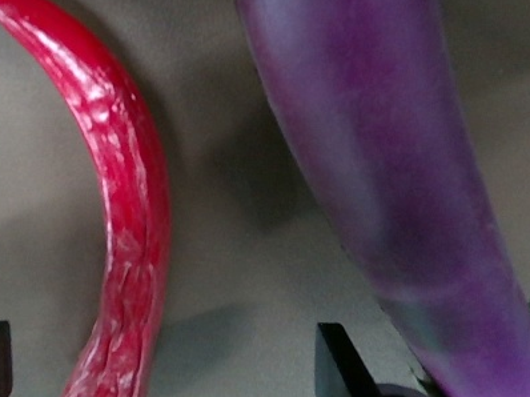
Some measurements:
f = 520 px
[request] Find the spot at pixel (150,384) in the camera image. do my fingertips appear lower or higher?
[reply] higher
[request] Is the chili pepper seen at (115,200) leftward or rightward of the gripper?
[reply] left
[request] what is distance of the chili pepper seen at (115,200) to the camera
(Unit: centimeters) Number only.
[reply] 14.0
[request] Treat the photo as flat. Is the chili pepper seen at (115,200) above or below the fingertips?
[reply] above
